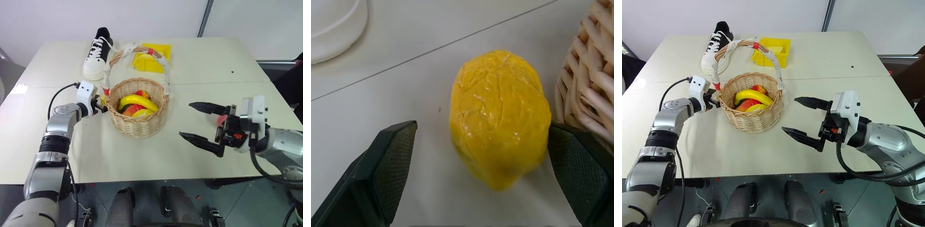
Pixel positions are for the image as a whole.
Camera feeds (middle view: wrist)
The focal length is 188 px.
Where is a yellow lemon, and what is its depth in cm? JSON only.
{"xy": [500, 118], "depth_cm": 7.5}
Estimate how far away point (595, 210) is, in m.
0.061
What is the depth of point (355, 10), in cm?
15.6
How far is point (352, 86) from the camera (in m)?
0.144
